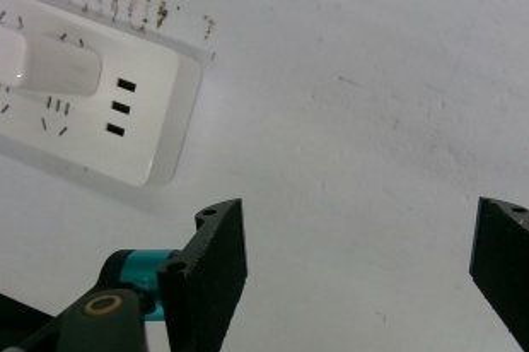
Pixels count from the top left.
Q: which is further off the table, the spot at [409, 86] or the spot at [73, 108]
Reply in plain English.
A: Of the spot at [409, 86] and the spot at [73, 108], the spot at [73, 108] is higher.
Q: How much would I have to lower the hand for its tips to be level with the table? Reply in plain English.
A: The tool tip's height over the table is 13.1 cm.
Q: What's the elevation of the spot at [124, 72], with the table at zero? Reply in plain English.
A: Measured up from the table, the spot at [124, 72] is at 2.9 cm.
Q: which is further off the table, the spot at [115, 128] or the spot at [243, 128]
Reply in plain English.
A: The one that's higher is the spot at [115, 128].
